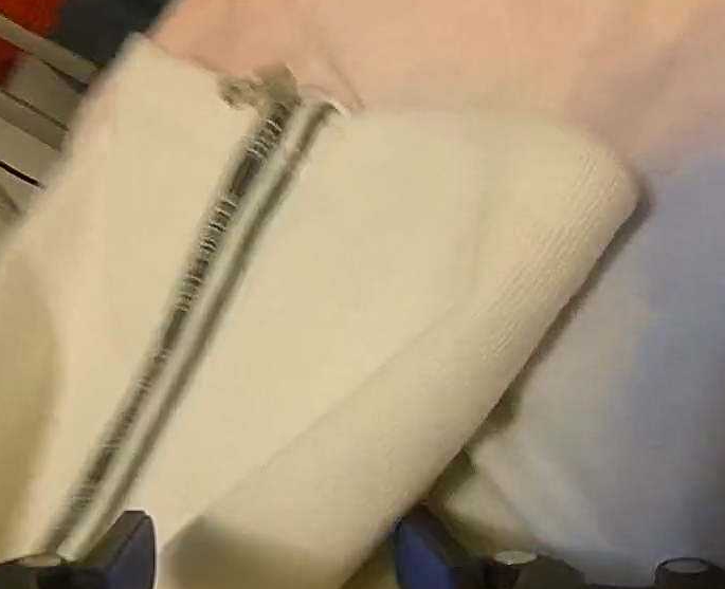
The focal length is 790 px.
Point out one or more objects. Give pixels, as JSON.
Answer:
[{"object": "jacket", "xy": [324, 321]}]

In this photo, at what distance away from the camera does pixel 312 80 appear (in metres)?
0.250

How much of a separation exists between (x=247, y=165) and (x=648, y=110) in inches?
5.29

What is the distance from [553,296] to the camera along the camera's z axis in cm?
13.9

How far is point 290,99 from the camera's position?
24.9 centimetres

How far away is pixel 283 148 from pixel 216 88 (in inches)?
2.77

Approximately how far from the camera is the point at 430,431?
0.430 ft

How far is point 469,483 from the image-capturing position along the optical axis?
0.133 metres

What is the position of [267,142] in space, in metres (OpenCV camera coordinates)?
(-0.029, -0.048, 0.242)

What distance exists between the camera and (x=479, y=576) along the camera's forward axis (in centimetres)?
10.0

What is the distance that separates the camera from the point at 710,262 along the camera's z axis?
0.123 m

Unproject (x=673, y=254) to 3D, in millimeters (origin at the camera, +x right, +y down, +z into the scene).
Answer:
(54, -8, 129)

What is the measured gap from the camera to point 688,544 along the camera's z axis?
10.6 cm
